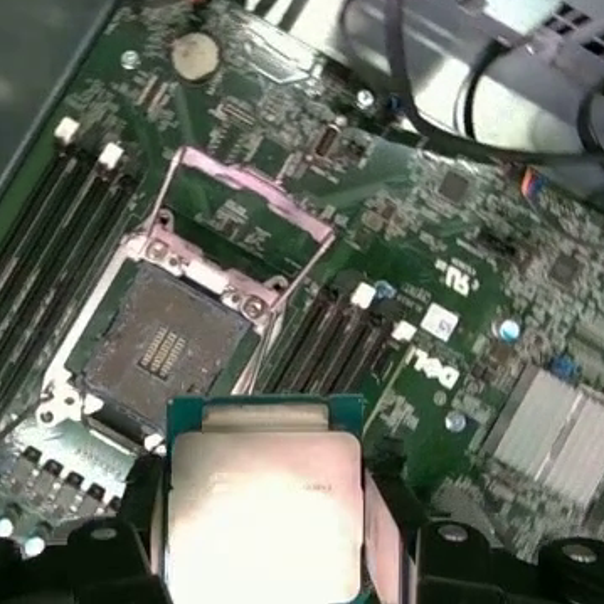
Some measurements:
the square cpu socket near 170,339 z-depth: 27.7 centimeters
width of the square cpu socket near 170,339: 4.9 centimeters
